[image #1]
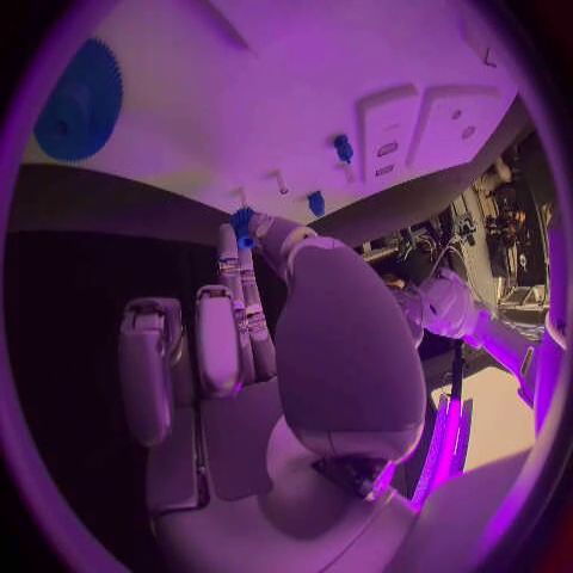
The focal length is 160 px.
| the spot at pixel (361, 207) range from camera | 0.271m |
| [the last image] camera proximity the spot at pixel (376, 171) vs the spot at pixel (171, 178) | the spot at pixel (171, 178) |
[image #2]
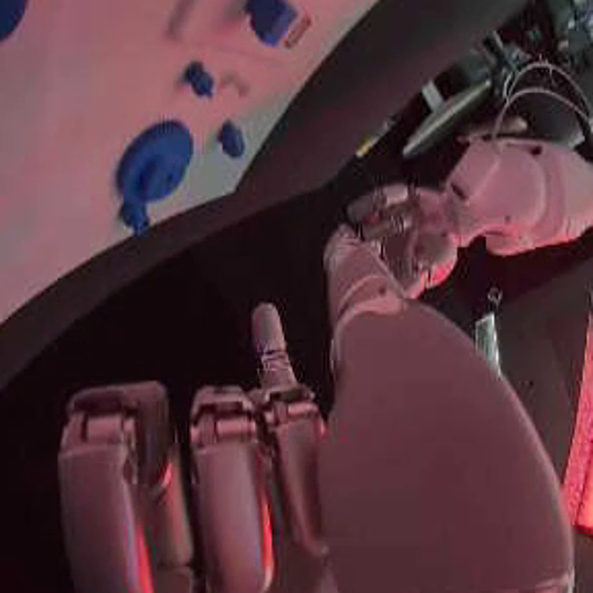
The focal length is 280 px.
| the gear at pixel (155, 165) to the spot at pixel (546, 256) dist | 3.021m |
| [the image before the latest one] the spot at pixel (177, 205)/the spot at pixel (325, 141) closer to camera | the spot at pixel (325, 141) |
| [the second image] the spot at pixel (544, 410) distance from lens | 1.279m |
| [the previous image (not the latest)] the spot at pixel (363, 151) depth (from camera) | 0.128m |
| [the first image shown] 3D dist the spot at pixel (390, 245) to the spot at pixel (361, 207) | 1.405m |
